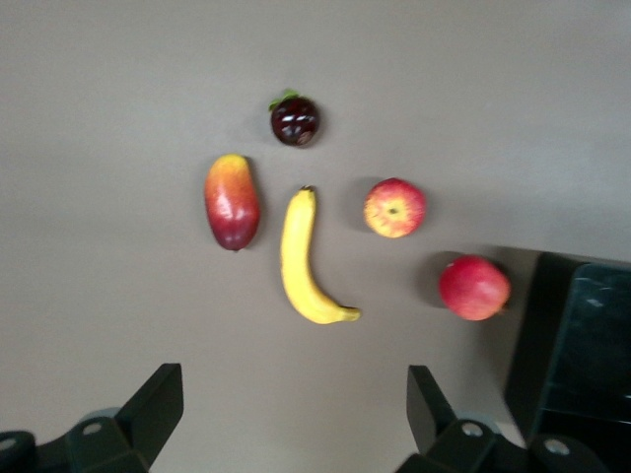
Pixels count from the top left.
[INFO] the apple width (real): 0.070 meters
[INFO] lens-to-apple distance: 0.440 meters
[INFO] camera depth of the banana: 0.495 meters
